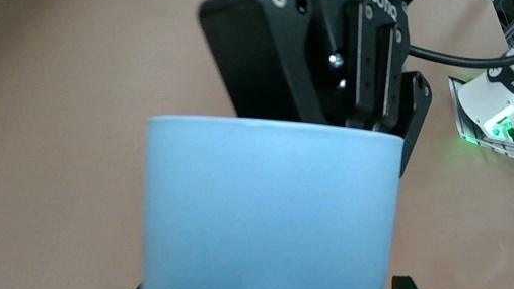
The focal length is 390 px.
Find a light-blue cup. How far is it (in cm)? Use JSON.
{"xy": [268, 221], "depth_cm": 9.5}
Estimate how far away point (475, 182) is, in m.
0.794
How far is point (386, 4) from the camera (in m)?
0.175
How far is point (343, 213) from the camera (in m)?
0.102
